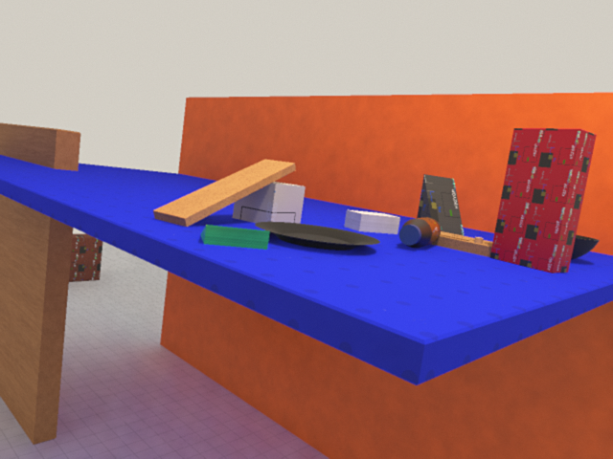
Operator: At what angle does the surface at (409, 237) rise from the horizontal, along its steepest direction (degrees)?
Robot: 90 deg
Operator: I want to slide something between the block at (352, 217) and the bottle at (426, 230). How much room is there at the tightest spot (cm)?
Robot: 7.9 centimetres
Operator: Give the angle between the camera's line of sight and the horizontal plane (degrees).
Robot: 7 deg
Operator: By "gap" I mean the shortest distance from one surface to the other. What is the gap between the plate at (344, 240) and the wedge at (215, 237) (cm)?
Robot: 1.3 centimetres
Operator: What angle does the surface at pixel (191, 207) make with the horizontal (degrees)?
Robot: 22 deg
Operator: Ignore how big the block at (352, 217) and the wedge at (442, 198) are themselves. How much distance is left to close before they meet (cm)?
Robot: 8.7 centimetres
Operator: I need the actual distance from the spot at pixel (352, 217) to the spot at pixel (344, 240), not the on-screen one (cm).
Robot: 21.7 centimetres
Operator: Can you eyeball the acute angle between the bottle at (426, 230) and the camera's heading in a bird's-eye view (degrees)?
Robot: 25 deg
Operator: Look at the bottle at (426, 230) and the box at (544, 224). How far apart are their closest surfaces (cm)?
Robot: 8.5 centimetres
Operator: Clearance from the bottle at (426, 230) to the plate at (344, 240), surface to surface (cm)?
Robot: 4.8 centimetres
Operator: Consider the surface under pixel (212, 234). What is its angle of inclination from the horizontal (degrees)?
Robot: 90 deg
